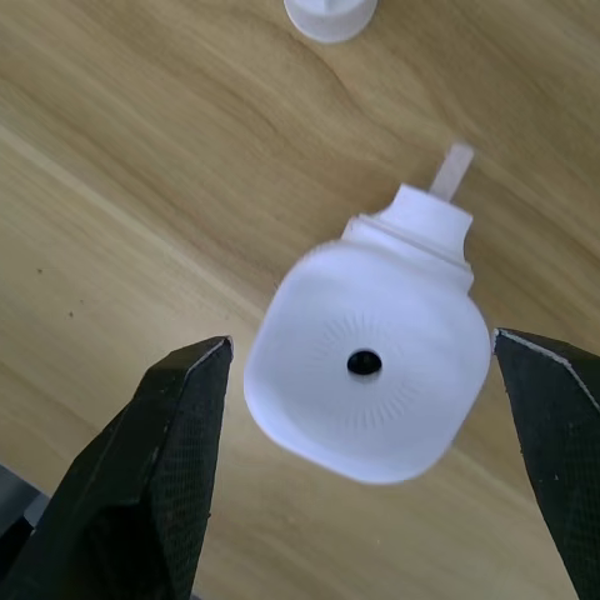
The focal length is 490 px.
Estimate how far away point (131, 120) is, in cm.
14.2
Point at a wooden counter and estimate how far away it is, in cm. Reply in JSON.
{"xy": [113, 199], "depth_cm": 14.6}
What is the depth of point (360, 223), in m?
0.12
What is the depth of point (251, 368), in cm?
10.7
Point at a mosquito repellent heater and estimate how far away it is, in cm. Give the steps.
Location: (363, 363)
Endpoints: (301, 260), (490, 354)
Span in pixels = √((490 − 301)² + (354 − 260)²) = 211 px
Physical span ≈ 4.5 cm
Depth = focal length × physical span / span in pixels = 490 × 4.5 / 211 = 10.5 cm
